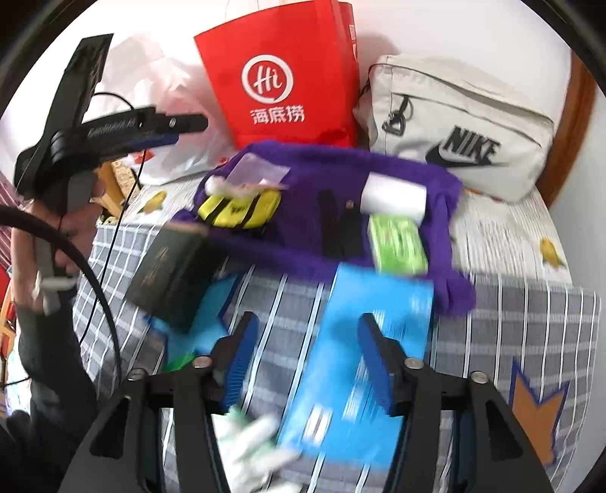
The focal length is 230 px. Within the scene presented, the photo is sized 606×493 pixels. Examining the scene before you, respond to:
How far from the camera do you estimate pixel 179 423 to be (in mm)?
44

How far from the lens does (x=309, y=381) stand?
15.3 centimetres

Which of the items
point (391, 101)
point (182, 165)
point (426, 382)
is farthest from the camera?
point (182, 165)

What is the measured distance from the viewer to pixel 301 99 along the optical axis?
28.6 cm

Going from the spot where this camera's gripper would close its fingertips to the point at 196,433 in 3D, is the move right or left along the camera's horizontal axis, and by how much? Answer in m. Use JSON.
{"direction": "left", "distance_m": 0.029}

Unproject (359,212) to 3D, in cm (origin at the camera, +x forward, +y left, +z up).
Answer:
(29.5, -6.7, 5.9)

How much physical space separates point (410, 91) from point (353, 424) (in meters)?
0.378

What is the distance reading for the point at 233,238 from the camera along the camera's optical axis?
0.259m

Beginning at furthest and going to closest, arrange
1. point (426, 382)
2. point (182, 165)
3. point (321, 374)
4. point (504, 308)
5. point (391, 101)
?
point (182, 165), point (391, 101), point (504, 308), point (321, 374), point (426, 382)

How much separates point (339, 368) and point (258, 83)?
14.89 inches

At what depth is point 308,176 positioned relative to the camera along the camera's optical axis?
34.7 centimetres

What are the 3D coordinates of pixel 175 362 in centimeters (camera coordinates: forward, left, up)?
(22.0, 15.3, -12.1)

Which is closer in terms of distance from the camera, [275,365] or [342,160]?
[275,365]

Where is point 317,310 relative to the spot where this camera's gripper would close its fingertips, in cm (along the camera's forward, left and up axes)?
(11.2, -0.9, -1.8)

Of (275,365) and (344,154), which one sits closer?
(275,365)

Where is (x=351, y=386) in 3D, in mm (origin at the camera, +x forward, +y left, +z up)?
(143, -30, -89)

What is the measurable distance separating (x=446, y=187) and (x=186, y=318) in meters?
0.359

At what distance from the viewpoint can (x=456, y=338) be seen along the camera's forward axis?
194 mm

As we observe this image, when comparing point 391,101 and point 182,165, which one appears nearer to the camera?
point 391,101

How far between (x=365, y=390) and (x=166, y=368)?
0.737ft

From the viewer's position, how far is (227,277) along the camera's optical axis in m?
0.275

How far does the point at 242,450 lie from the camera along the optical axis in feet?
0.472

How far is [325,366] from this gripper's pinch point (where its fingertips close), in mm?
51

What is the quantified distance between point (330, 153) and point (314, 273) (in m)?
0.206

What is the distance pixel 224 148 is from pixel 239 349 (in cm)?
44.2

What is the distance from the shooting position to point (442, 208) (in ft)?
0.812

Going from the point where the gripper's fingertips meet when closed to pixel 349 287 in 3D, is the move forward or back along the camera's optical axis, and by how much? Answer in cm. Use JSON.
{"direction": "forward", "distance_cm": 5.7}
